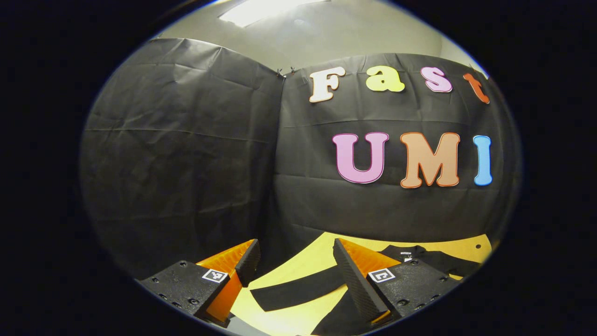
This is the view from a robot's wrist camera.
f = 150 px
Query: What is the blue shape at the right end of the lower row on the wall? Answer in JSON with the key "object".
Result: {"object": "letter I"}
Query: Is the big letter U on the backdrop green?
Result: No, it's pink or purple.
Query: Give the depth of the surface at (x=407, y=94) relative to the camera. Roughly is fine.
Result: 22 in
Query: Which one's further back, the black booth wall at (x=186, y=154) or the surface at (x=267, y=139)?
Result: the surface at (x=267, y=139)
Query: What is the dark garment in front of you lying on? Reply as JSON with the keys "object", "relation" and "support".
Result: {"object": "dark garment", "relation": "on", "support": "yellow surface"}
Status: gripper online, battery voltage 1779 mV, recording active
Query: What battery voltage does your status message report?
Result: 1779 mV
